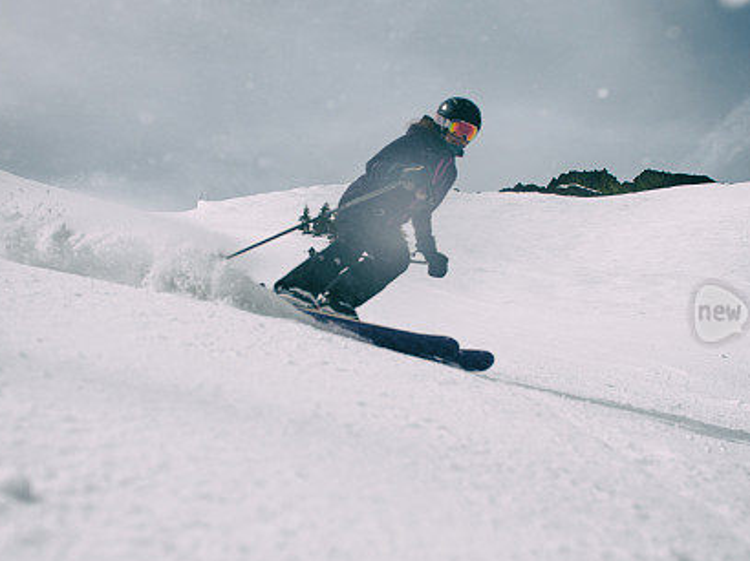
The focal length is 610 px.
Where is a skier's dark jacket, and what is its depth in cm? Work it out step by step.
Pixel: (408, 200)
Opposite edges: (352, 234), (445, 139)
Size in pixels = sqrt((445 - 352)^2 + (234 - 139)^2) = 133 px
Real size: about 74.1 cm
Depth = focal length * real size / size in pixels = 610 * 74.1 / 133 = 339.9 cm
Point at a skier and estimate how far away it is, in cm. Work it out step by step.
Pixel: (386, 214)
Opposite edges: (317, 306), (472, 103)
Size in pixels = sqrt((472 - 317)^2 + (306 - 103)^2) = 255 px
Real size: about 141.0 cm
Depth = focal length * real size / size in pixels = 610 * 141.0 / 255 = 337.3 cm
